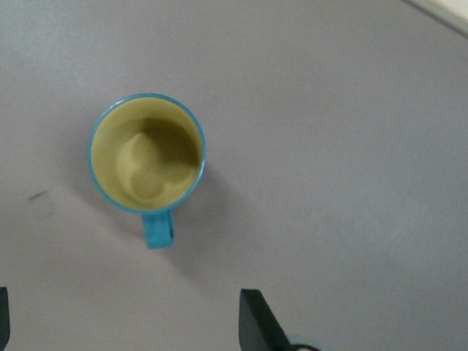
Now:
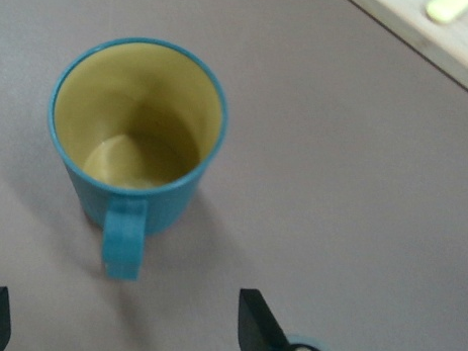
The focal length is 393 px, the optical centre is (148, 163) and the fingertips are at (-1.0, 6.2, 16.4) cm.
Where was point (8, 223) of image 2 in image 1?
[79, 218]
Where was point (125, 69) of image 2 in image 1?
[128, 111]
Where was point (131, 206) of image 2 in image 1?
[157, 216]
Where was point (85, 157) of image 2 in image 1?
[116, 159]
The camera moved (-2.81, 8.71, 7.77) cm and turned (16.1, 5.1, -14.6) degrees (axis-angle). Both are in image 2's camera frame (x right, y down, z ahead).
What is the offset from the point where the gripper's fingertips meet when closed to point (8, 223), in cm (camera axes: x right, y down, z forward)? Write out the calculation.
Same point in image 1: (79, 218)
Lens distortion: small
Corrected for the turn = (79, 218) rotated by (-16.1, -5.1, 14.6) degrees = (8, 313)
Parallax in y = 313 - 223 = 90 px
Pixels from centre = 313 - 163 = 150 px
Depth = (focal length · move down - pixels from centre · move ahead) / parallax = (393 · 8.71 - 150 · 7.77) / 90 = (3423.03 - 1165.5) / 90 = 2257.53 / 90 = 25.1 cm
Right of the camera = (x - centre x) · depth / focal length = (8 - 148) · 25.1 / 393 = -8.9 cm
Down from the camera = (y - centre y) · depth / focal length = (223 - 163) · 25.1 / 393 = 3.8 cm
Offset = (right, down, depth) - fingertips = (-8.9, 3.8, 25.1) - (-1.0, 6.2, 16.4) = (-7.9, -2.4, 8.7) cm
Between the fingers? no
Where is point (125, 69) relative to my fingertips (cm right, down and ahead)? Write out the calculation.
Same point in image 1: (128, 111)
Lens distortion: small
Corrected for the turn = (128, 111) rotated by (-16.1, -5.1, 14.6) degrees = (93, 213)
Parallax in y = 213 - 69 = 144 px
Pixels from centre = 213 - 163 = 50 px
Depth = (focal length · move down - pixels from centre · move ahead) / parallax = (393 · 8.71 - 50 · 7.77) / 144 = (3423.03 - 388.5) / 144 = 3034.53 / 144 = 21.1 cm
Right of the camera = (x - centre x) · depth / focal length = (125 - 148) · 21.1 / 393 = -1.2 cm
Down from the camera = (y - centre y) · depth / focal length = (69 - 163) · 21.1 / 393 = -5.0 cm
Offset = (right, down, depth) - fingertips = (-1.2, -5.0, 21.1) - (-1.0, 6.2, 16.4) = (-0.2, -11.2, 4.7) cm
Between the fingers? no
